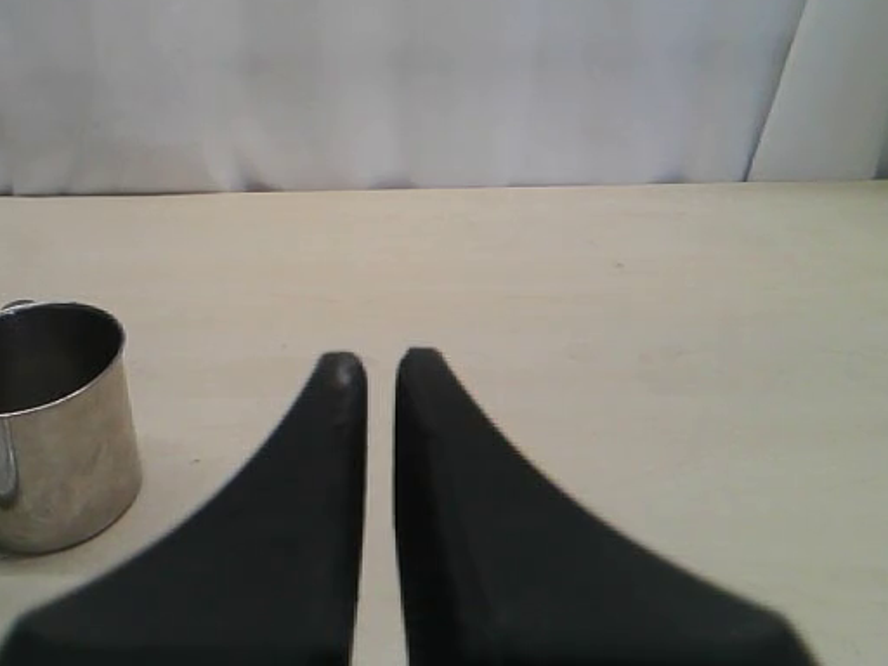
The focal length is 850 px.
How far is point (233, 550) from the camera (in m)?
0.067
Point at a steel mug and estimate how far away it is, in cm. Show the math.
Pixel: (25, 385)
Endpoints: (3, 308), (88, 537)
Size in pixels = √((88 − 3)² + (537 − 308)²) = 244 px
Physical size ≈ 11.3 cm
Depth = focal length × physical size ÷ size in pixels = 850 × 11.3 ÷ 244 = 39.4 cm
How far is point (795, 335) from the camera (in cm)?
52.5
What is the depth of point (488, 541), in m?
0.069
